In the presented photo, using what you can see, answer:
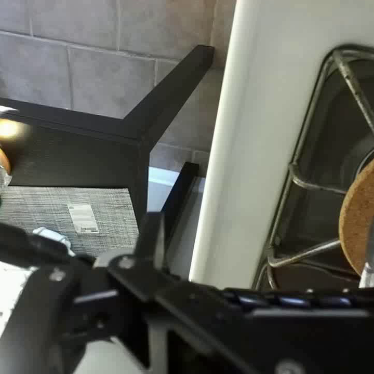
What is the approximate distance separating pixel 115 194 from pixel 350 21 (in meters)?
0.43

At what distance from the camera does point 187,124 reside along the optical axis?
1.37 meters

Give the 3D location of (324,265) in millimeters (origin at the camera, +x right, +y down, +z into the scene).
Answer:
(145, 83, 399)

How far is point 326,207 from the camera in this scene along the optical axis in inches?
14.37

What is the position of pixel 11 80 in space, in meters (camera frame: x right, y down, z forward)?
(-0.659, -0.400, 1.446)

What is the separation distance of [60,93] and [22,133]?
2.929 ft

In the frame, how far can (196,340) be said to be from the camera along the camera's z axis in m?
0.08

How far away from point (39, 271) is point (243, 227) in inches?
11.68

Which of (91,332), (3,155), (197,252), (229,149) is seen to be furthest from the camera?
(3,155)

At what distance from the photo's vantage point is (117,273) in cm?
11.0

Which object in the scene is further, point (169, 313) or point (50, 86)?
point (50, 86)

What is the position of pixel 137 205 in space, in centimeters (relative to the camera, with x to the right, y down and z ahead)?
(-8.2, 3.1, 63.7)

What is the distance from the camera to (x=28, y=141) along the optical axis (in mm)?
610

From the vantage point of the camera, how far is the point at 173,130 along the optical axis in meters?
1.40

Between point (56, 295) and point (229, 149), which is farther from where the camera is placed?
point (229, 149)

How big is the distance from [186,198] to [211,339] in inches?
48.12

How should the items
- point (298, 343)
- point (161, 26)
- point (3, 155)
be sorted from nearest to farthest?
point (298, 343) < point (3, 155) < point (161, 26)

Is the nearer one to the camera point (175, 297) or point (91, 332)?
point (175, 297)

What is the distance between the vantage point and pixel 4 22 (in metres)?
1.32

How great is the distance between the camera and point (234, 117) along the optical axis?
32.4cm

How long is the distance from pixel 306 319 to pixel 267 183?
10.67 inches

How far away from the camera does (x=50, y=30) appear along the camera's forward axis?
1302mm

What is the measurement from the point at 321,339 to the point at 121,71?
1.33m
